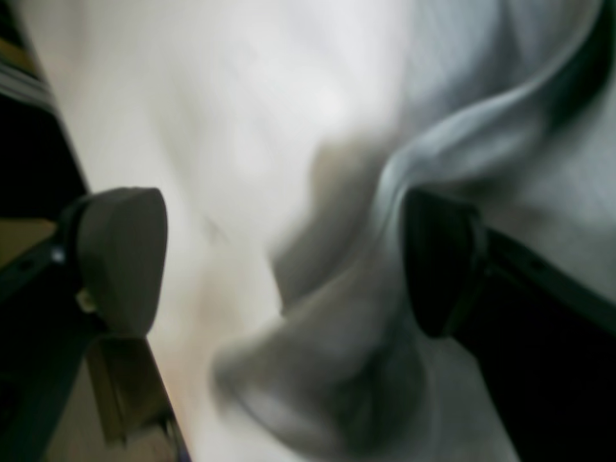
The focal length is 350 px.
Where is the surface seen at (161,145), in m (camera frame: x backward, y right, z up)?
(-0.244, -0.105, 0.061)

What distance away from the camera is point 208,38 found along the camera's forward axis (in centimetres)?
22.5

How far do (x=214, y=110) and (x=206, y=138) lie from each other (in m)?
0.019

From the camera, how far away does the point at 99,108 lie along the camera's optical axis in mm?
269

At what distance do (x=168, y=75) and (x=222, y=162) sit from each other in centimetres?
7.9

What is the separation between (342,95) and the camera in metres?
0.193

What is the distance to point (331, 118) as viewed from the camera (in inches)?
7.73

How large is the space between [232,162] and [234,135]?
0.67 inches

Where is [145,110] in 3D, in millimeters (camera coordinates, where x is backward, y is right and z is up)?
(-249, -120, 88)

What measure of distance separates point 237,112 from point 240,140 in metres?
0.018

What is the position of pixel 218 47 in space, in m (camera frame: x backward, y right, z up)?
(-0.222, -0.058, 0.118)

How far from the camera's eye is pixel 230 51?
8.61 inches

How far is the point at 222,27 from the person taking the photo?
0.220 m

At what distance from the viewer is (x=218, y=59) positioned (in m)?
0.222

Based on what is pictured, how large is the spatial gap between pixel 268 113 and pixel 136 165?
11.5cm

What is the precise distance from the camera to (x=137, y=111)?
0.827ft

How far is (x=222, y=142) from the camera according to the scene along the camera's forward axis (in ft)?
0.736
